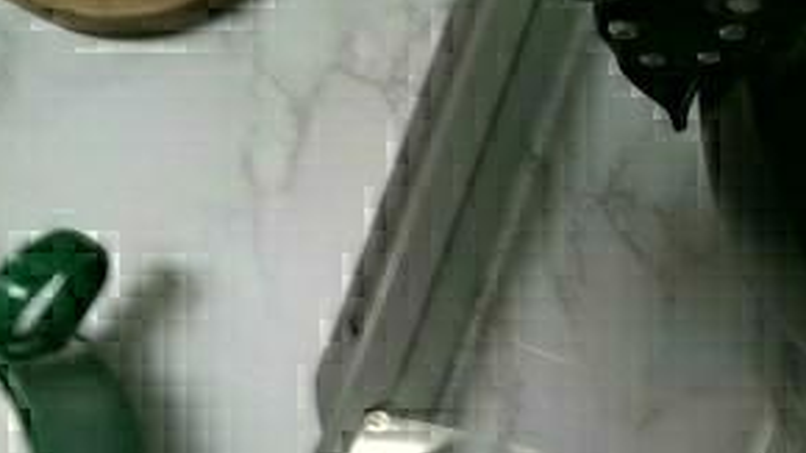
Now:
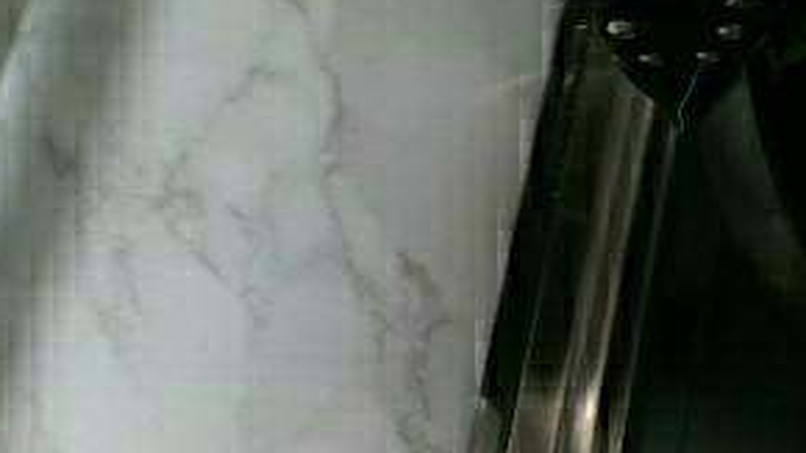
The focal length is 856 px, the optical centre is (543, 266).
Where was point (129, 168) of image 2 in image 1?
[584, 171]
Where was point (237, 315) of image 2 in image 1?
[653, 292]
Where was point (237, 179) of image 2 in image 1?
[660, 184]
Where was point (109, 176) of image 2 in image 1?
[570, 177]
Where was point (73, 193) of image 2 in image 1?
[545, 189]
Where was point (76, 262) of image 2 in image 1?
[544, 241]
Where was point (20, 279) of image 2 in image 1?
[506, 251]
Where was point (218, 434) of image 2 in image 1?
[633, 384]
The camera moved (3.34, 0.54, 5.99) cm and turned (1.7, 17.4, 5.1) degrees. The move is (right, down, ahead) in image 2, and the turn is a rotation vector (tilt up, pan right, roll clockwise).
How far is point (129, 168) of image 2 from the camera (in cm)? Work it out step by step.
In image 1: (584, 171)
Lens distortion: small
Corrected for the turn = (584, 171) rotated by (-1.7, -17.4, -5.1) degrees = (312, 203)
Disparity in x = 312 - 129 = 183 px
Pixels from centre = 312 - 543 = -231 px
Depth = (focal length * move right - pixels from centre * move ahead) / disparity = (856 * 3.34 - (-231) * 5.99) / 183 = (2859.04 - (-1383.69)) / 183 = 4242.73 / 183 = 23.2 cm
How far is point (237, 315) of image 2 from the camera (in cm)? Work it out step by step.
In image 1: (653, 292)
Lens distortion: small
Corrected for the turn = (653, 292) rotated by (-1.7, -17.4, -5.1) degrees = (394, 320)
Disparity in x = 394 - 237 = 157 px
Pixels from centre = 394 - 543 = -149 px
Depth = (focal length * move right - pixels from centre * move ahead) / disparity = (856 * 3.34 - (-149) * 5.99) / 157 = (2859.04 - (-892.51)) / 157 = 3751.55 / 157 = 23.9 cm
